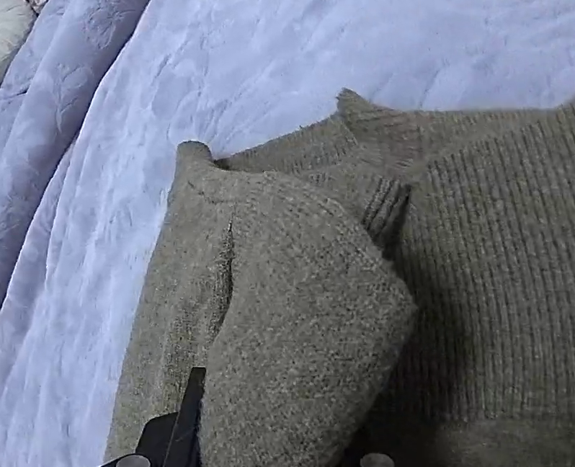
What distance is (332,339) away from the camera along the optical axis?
89 mm

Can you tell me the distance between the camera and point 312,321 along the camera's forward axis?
0.304 ft

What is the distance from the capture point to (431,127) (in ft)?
0.400

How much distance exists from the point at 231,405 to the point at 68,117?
1.484 feet

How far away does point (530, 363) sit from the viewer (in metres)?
0.088

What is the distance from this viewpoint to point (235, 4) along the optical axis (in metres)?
0.247

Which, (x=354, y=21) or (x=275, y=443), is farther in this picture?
(x=354, y=21)

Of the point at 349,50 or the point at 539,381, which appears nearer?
the point at 539,381

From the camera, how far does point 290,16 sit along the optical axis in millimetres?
202

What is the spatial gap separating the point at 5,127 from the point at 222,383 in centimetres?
102.7

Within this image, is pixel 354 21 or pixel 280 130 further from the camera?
pixel 280 130

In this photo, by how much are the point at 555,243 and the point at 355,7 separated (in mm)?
125

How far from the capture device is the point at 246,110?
0.688ft

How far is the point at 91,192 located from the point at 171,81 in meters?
0.129

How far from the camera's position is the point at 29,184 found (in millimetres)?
453

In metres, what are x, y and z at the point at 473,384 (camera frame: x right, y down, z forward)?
(0.046, 0.035, 0.097)

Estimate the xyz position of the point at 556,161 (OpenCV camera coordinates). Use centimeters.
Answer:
(6.5, -1.8, 9.2)

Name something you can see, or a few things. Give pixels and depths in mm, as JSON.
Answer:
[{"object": "collar", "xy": [385, 204], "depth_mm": 124}]
